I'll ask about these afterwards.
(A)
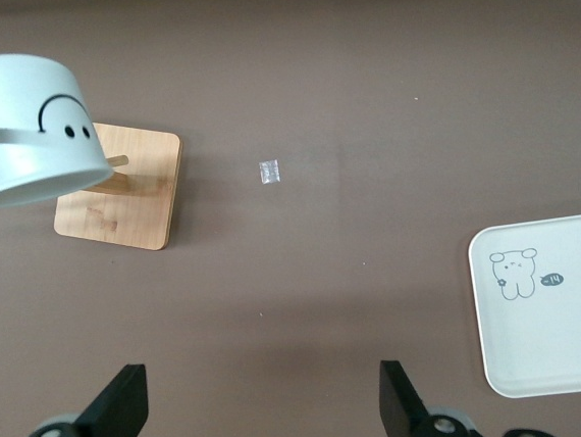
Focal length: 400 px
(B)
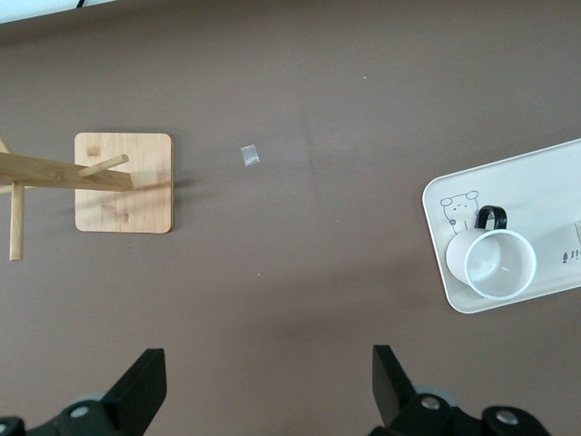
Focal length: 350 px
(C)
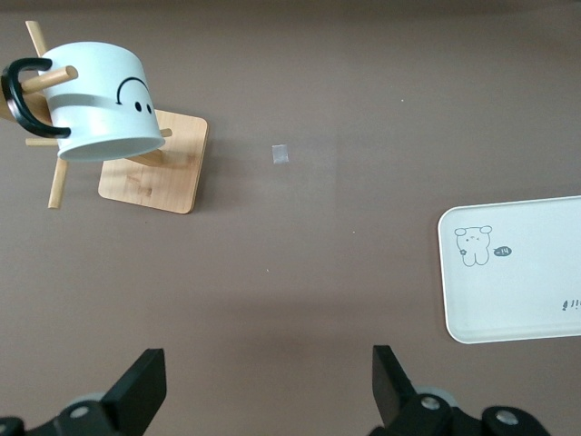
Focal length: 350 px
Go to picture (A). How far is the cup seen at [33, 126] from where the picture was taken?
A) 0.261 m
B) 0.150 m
A) 0.261 m
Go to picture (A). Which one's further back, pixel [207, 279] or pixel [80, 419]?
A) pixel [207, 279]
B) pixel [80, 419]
A) pixel [207, 279]
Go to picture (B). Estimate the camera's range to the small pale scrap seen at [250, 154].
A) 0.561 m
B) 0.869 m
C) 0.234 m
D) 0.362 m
A) 0.561 m
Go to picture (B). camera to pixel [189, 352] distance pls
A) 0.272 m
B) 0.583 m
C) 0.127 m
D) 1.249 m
B) 0.583 m
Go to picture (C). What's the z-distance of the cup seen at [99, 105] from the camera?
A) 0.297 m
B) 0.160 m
A) 0.297 m
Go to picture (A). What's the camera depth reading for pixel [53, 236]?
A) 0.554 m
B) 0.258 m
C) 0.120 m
A) 0.554 m
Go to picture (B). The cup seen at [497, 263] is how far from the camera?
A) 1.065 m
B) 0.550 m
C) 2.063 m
B) 0.550 m
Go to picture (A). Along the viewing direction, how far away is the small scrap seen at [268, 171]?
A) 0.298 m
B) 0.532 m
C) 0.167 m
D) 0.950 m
B) 0.532 m
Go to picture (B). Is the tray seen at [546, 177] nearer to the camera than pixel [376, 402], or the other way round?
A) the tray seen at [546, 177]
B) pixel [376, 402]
B) pixel [376, 402]
